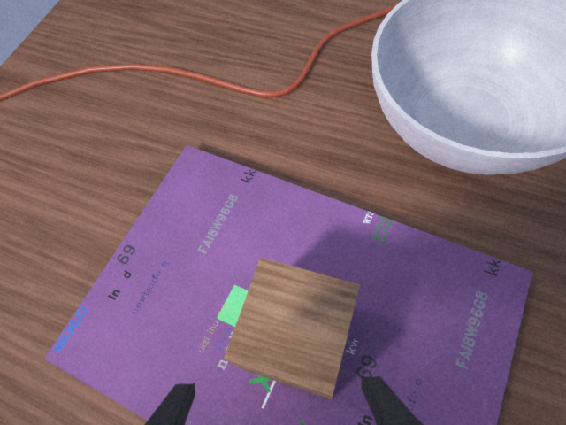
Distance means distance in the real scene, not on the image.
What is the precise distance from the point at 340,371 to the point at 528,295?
0.377 feet

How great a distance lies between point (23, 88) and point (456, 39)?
33.6 centimetres

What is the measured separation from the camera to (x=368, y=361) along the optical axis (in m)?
0.21

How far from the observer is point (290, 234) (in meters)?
0.25

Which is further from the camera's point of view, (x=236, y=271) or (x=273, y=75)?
(x=273, y=75)

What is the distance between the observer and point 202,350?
0.728ft

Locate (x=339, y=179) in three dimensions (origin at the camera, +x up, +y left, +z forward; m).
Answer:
(0.022, -0.037, 0.273)

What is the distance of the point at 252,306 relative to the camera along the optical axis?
182 millimetres

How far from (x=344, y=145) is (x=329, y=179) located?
0.03 metres

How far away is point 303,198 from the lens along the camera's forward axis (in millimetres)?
257

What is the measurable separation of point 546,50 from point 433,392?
0.748 ft

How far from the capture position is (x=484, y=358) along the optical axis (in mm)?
207

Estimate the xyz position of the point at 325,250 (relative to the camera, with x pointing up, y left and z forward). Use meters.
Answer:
(-0.022, -0.025, 0.241)

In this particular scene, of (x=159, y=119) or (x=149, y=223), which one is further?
(x=159, y=119)

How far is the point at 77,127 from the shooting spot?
31.4cm

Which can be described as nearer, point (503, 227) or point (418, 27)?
point (503, 227)

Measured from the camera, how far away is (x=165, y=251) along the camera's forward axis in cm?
25.0
